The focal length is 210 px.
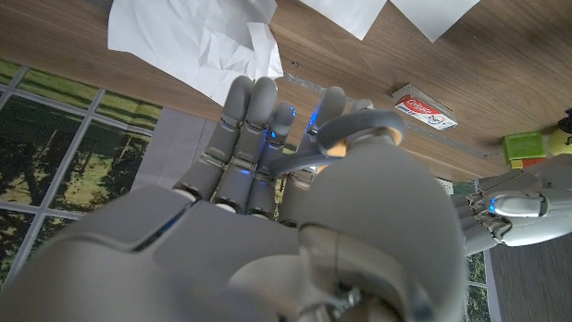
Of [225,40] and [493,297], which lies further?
[493,297]

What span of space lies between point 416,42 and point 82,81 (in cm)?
66.5

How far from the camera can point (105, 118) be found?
1.581 ft

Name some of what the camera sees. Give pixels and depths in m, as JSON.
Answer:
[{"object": "green cube", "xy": [525, 144], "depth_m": 0.454}, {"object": "small red-and-white box", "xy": [425, 105], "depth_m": 0.366}]

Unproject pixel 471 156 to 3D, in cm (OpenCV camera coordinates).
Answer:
(54.3, -1.1, 59.2)

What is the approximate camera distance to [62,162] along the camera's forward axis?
43.4 centimetres

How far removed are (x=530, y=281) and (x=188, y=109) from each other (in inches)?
87.53

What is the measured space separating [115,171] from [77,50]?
22.2 cm

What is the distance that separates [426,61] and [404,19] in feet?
0.281

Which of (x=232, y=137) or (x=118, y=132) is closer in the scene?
(x=232, y=137)

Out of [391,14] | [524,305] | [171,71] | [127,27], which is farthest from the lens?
[524,305]

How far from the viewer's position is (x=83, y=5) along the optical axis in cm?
29.9

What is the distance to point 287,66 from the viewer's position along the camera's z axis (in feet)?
1.168

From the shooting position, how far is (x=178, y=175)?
509 millimetres

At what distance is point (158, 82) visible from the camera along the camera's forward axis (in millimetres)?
445

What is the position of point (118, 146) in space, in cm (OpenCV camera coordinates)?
(-38.1, -3.0, 47.8)

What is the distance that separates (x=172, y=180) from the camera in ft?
1.647

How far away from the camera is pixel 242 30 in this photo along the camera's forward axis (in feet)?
0.991
